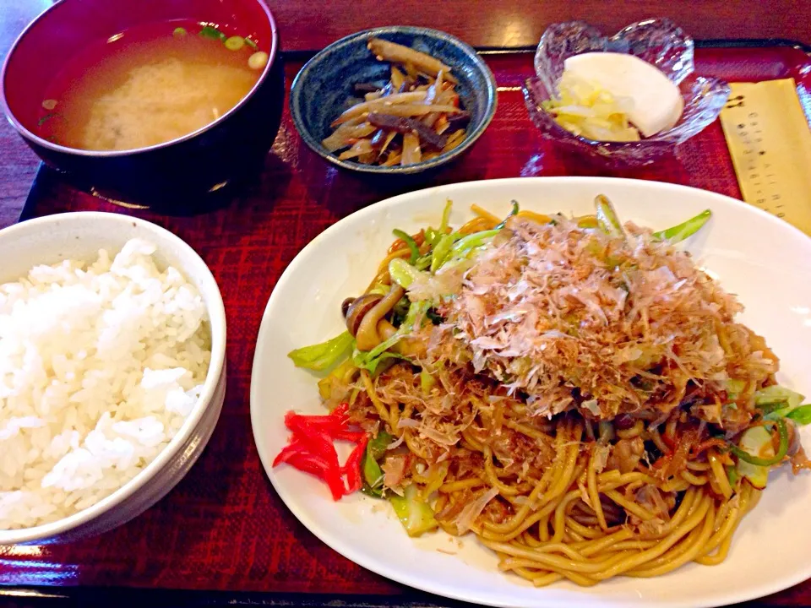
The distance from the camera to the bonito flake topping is 21.7 cm.
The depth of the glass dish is 32.9 cm.
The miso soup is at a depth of 28.3 cm.
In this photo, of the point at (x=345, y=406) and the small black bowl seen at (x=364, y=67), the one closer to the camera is the point at (x=345, y=406).
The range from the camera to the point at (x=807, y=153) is 28.8 cm.
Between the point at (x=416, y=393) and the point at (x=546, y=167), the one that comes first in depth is the point at (x=416, y=393).
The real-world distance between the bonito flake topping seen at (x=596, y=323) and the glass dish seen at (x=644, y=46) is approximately 18.5 cm.
